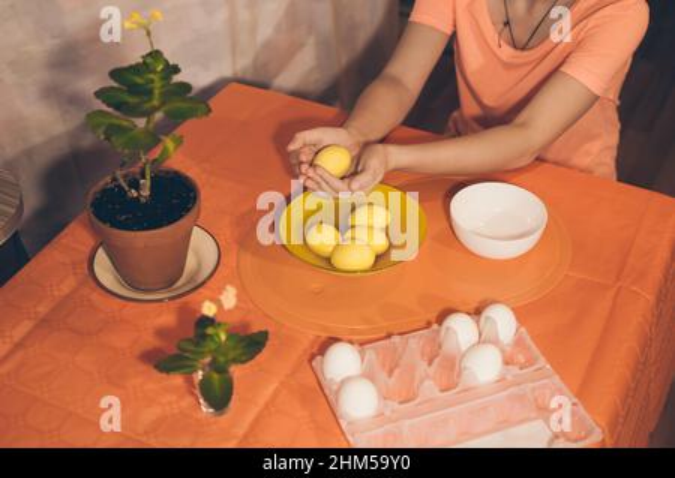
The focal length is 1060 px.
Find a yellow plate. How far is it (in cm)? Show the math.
Location: (341, 219)
Endpoints: (279, 225), (425, 225)
Apparent size = 425 - 279 = 146 px
Physical size ~ 18.6 cm
Distance = focal length * physical size / apparent size = 1060 * 18.6 / 146 = 135.0 cm
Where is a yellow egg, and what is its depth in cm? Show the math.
Location: (353, 256)
Endpoints: (330, 258), (374, 256)
Apparent size = sqrt((374 - 330)**2 + (258 - 256)**2) = 44 px
Physical size ~ 5.2 cm
Distance = focal length * physical size / apparent size = 1060 * 5.2 / 44 = 125.3 cm
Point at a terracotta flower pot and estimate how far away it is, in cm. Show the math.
Location: (147, 246)
Endpoints: (104, 244), (188, 247)
Apparent size = sqrt((188 - 104)**2 + (247 - 244)**2) = 84 px
Physical size ~ 9.7 cm
Distance = focal length * physical size / apparent size = 1060 * 9.7 / 84 = 122.4 cm
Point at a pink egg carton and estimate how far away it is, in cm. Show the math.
Location: (462, 403)
Endpoints: (321, 382), (588, 415)
Apparent size = sqrt((588 - 321)**2 + (415 - 382)**2) = 269 px
Physical size ~ 28.9 cm
Distance = focal length * physical size / apparent size = 1060 * 28.9 / 269 = 113.9 cm
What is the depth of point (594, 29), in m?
1.458
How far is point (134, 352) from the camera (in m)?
1.201
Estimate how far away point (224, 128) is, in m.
1.555
